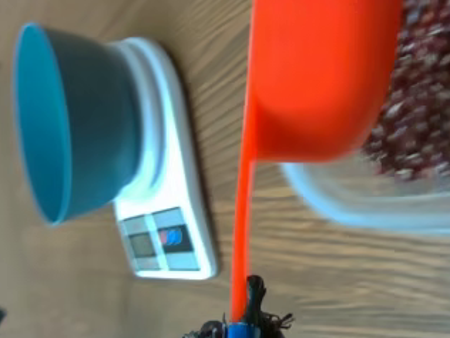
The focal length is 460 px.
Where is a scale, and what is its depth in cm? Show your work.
Location: (161, 210)
Opposite edges: (127, 39), (174, 278)
Apparent size = sqrt((174 - 127)^2 + (278 - 39)^2) = 244 px
Real size: about 21.0 cm
Depth = focal length * real size / apparent size = 460 * 21.0 / 244 = 39.6 cm
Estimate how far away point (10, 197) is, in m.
1.05
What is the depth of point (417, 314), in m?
0.23
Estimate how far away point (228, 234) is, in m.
0.36
